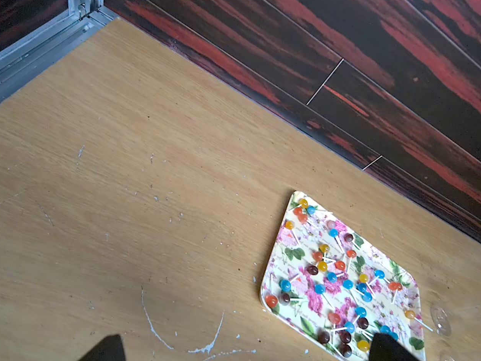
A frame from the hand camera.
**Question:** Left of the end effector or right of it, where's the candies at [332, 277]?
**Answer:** right

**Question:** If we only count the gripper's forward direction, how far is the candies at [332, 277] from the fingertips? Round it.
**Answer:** 24 cm

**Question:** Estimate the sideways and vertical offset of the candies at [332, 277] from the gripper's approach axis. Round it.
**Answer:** right by 14 cm, down by 18 cm

